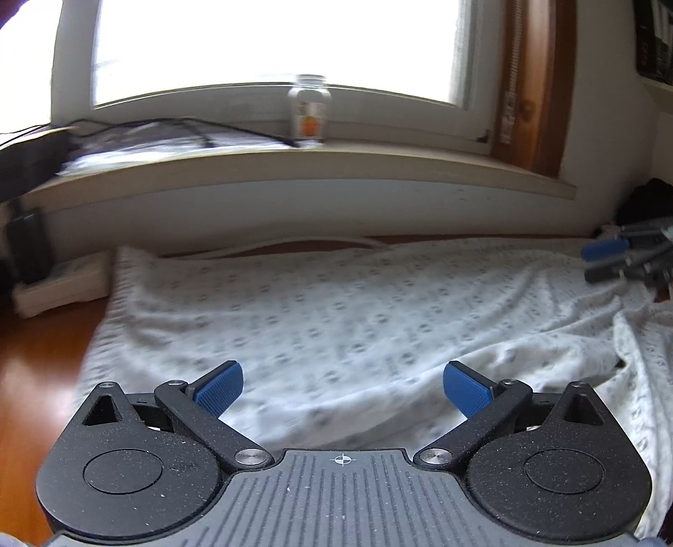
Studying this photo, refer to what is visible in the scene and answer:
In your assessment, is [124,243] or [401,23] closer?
[124,243]

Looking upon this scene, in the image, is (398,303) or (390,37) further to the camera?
(390,37)

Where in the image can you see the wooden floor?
(38, 358)

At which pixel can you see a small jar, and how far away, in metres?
(309, 112), 0.331 metres

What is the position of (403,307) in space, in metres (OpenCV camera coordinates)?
(0.052, 0.019, 0.272)

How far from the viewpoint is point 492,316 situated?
26.8cm

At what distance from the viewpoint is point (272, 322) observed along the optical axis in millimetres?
246

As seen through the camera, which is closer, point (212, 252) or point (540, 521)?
point (540, 521)

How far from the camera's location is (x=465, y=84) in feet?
1.41

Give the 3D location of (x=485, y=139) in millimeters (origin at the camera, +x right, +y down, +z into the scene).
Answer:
(257, -265, 484)

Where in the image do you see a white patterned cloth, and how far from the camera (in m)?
(337, 320), 0.253 m

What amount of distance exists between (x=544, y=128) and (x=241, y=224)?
1.559ft

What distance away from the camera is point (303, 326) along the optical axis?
0.800ft

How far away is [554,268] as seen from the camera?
37.0cm

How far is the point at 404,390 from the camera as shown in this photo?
0.18 meters

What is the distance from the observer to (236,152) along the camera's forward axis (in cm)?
26.5

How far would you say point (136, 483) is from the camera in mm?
45

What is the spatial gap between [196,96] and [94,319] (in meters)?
0.29

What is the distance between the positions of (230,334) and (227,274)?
84mm

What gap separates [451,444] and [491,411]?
0.02 meters

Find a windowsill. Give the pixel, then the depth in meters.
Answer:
[303,164], 0.286 meters
